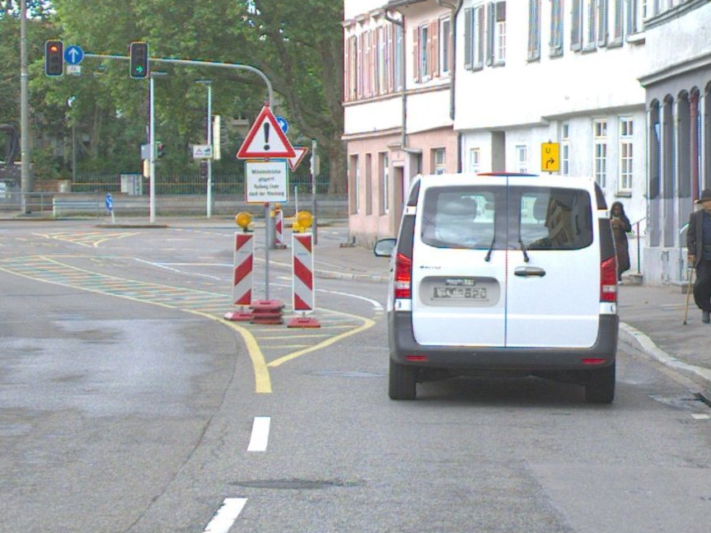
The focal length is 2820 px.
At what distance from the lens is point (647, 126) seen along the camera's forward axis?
5911cm

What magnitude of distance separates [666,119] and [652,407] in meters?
34.6

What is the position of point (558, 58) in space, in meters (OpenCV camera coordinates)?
(4.70, -4.77, 65.18)

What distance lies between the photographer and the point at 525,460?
18.2 m

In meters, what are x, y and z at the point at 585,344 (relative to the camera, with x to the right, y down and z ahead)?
(1.79, 0.61, 21.93)

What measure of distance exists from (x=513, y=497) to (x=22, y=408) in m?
8.53

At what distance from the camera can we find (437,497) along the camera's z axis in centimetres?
1556

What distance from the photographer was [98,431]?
20.4 meters

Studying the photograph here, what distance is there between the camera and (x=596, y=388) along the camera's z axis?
2258 centimetres

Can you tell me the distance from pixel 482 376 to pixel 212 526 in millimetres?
8160

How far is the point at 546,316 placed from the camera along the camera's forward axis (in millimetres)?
21952

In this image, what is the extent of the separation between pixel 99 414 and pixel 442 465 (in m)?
5.27

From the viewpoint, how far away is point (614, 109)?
6039 cm

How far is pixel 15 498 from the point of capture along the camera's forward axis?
1563cm

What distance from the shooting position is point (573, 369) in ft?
71.7

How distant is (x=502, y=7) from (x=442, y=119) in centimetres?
661

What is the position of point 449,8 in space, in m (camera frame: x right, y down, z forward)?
(2.51, -6.86, 75.64)
